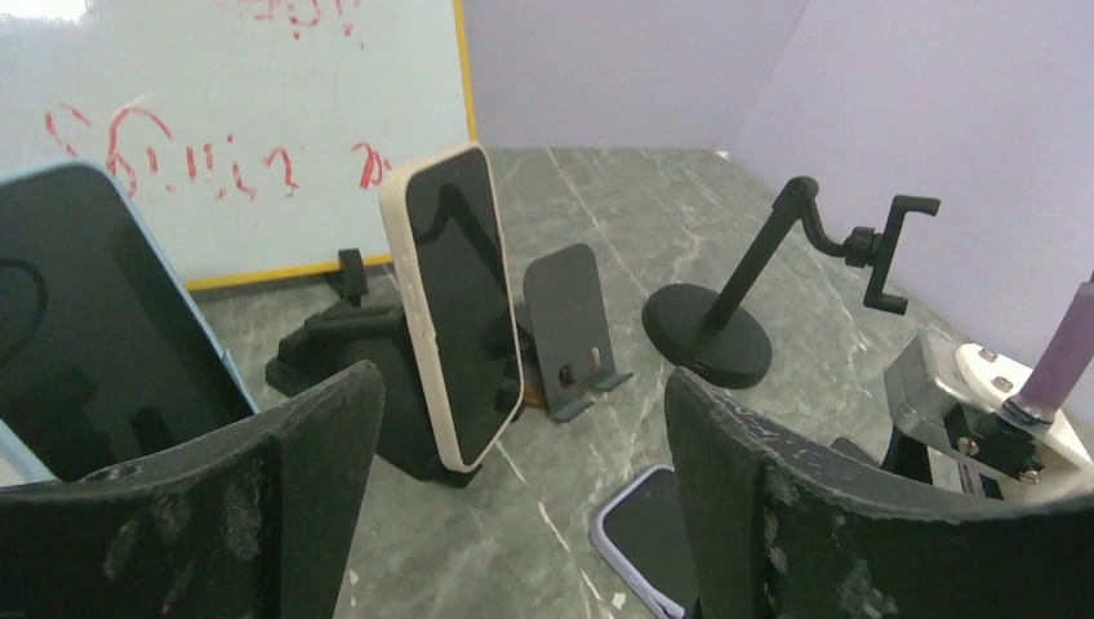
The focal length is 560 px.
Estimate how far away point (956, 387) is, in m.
0.178
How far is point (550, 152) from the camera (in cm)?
66.1
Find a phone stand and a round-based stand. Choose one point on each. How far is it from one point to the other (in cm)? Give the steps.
Phone stand: at (568, 355), depth ≈ 35.3 cm
Round-based stand: at (723, 353), depth ≈ 43.5 cm
Difference in the image plane ≈ 12.4 cm
Depth difference = 43.5 - 35.3 = 8.2 cm
Total distance = √(difference in the image plane² + depth difference²) = √(12.4² + 8.2²) = 14.9 cm
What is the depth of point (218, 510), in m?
0.075
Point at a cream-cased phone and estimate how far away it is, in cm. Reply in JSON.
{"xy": [439, 206], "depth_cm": 23.6}
